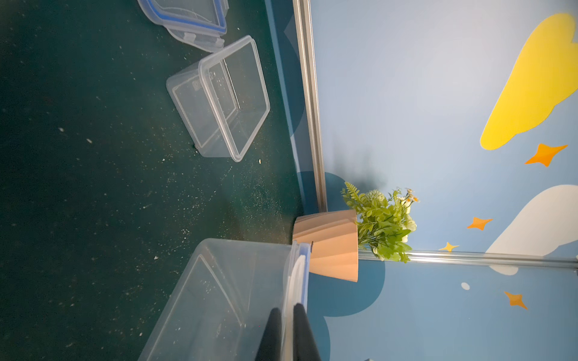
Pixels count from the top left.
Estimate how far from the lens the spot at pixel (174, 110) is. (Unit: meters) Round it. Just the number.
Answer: 0.18
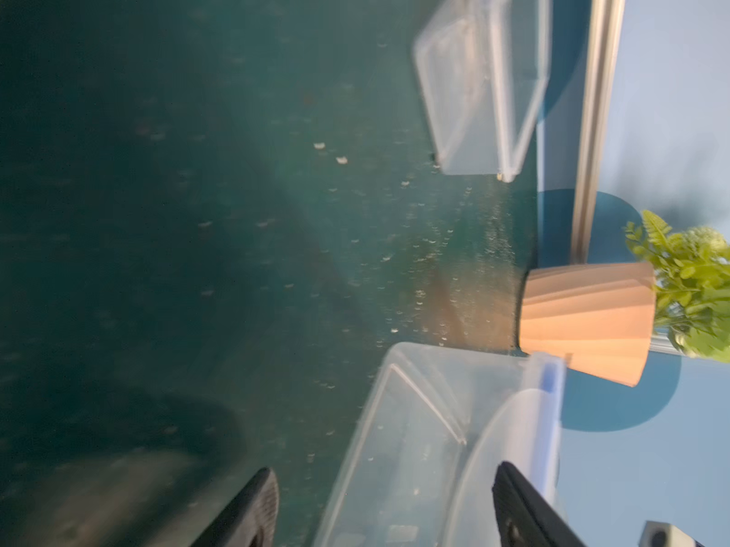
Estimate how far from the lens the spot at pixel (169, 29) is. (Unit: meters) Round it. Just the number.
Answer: 0.08
